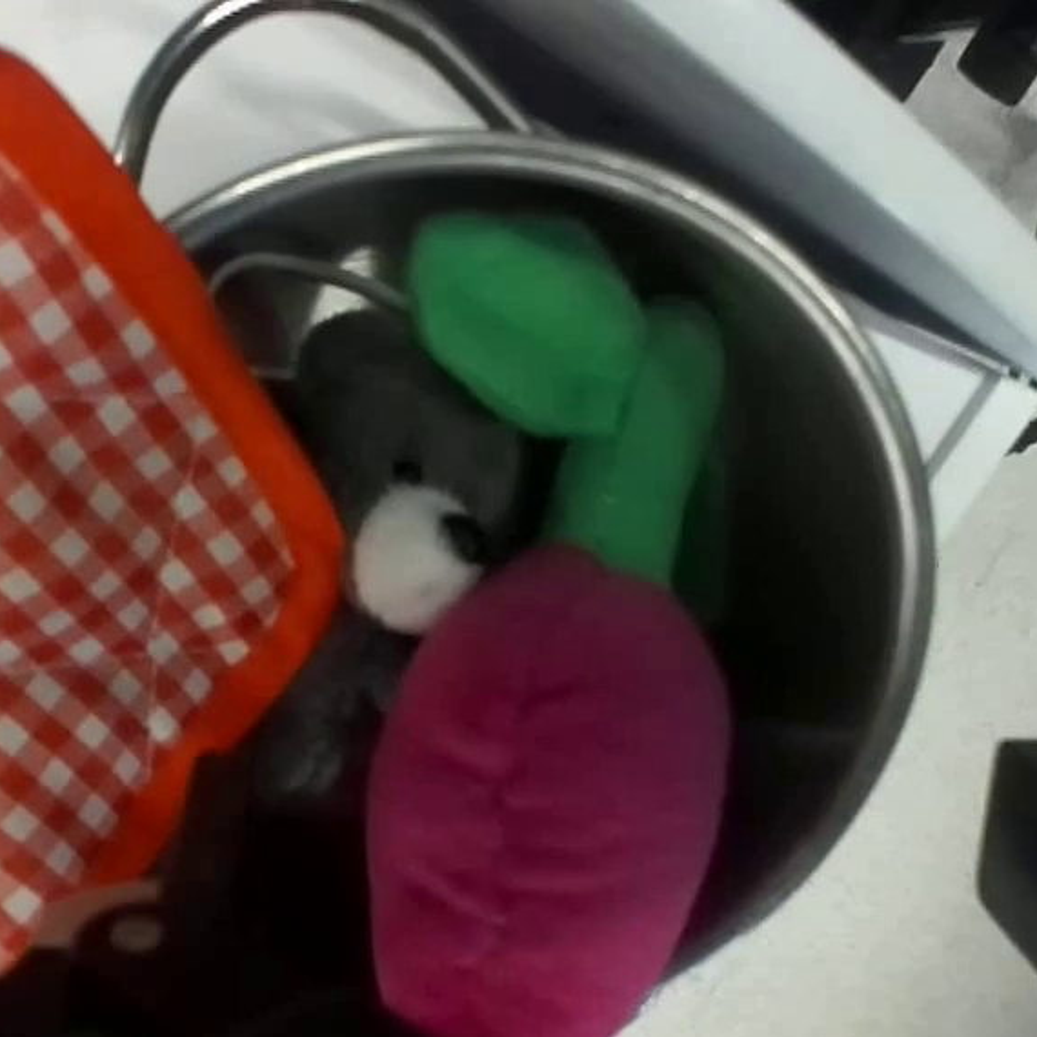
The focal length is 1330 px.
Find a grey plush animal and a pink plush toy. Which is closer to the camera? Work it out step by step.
Grey plush animal: pixel (401, 439), depth ≈ 18.0 cm
Pink plush toy: pixel (555, 734), depth ≈ 15.6 cm
Compare the depths: 15.6 < 18.0
Answer: pink plush toy
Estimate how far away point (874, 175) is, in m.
0.159
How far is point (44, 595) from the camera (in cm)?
15.3
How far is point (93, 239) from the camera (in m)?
0.132
